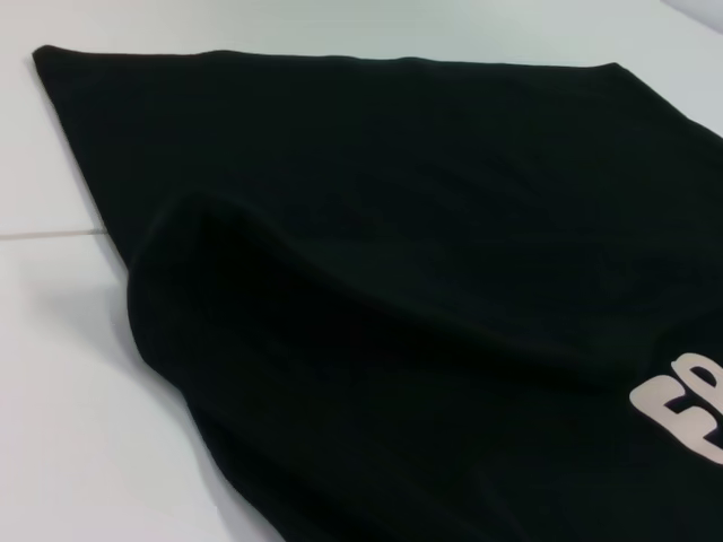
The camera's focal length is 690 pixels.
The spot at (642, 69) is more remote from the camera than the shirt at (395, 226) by 31 cm.
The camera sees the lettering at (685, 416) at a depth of 28 cm.
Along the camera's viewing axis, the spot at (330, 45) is 51 cm out.
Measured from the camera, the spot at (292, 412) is 23 cm away.
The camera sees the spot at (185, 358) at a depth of 23 cm.
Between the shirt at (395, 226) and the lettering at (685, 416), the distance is 15 cm.
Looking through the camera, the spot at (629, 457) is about 26 cm away.
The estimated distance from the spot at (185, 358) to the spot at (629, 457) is 16 cm.
